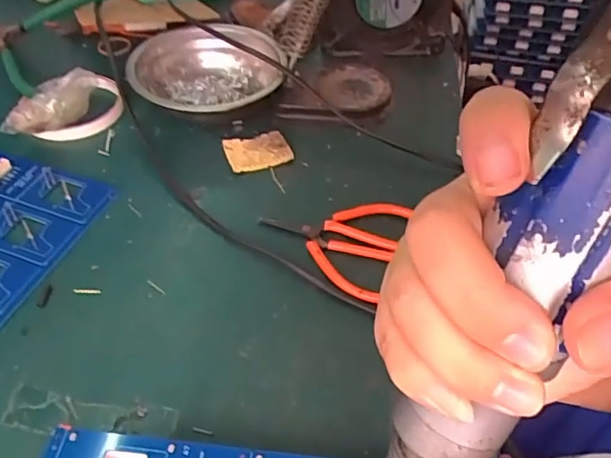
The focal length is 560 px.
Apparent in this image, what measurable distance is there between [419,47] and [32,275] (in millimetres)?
401

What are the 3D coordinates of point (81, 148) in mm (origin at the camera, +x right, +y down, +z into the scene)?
(-176, -63, 441)

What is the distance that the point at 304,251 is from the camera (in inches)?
14.61

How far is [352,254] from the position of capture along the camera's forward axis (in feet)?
1.224

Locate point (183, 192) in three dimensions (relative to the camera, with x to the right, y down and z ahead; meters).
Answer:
(-0.089, -0.027, 0.411)

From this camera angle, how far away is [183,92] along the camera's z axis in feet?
1.591

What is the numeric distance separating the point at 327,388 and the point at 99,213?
0.668ft

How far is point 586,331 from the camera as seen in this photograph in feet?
0.444

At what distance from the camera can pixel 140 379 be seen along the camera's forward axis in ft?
1.011

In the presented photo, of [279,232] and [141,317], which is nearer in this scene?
[141,317]

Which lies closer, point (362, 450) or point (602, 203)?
point (602, 203)

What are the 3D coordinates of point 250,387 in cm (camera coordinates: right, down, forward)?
(-3.0, 8.7, 30.8)

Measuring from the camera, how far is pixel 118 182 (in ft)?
1.365

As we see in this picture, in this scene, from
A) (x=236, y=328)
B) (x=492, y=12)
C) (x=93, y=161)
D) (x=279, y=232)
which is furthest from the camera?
(x=492, y=12)

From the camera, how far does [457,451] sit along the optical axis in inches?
6.85

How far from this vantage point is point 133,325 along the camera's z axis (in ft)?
1.091

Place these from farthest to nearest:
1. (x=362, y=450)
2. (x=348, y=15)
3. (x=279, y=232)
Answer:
1. (x=348, y=15)
2. (x=279, y=232)
3. (x=362, y=450)

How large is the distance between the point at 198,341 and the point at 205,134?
7.65 inches

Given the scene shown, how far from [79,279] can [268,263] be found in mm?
119

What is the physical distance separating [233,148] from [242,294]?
137 millimetres

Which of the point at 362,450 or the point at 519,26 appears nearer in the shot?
the point at 362,450

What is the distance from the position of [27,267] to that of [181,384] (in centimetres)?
13.4

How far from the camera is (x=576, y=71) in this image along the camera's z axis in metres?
0.128
